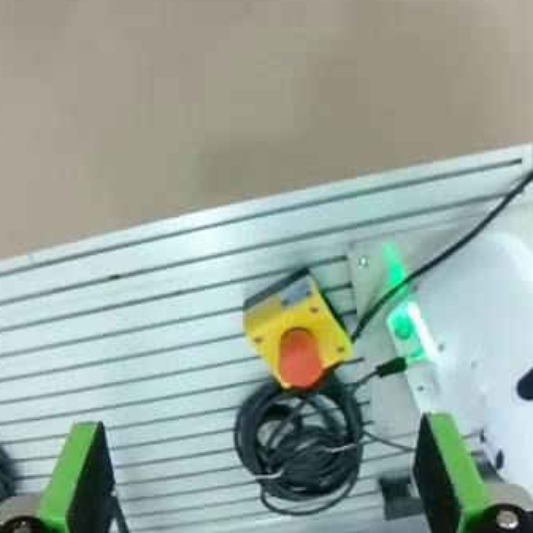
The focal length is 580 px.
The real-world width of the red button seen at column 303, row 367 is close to 34 mm.
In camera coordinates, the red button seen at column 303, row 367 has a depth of 466 mm.
